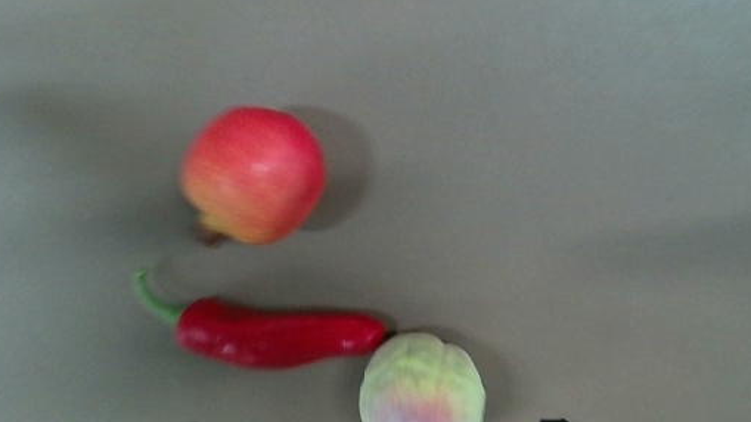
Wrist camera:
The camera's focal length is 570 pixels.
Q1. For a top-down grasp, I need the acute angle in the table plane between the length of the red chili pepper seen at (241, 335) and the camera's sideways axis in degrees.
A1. 6

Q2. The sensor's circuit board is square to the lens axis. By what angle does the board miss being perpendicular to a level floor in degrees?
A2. 74

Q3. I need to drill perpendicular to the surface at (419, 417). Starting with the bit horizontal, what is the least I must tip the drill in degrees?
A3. 81

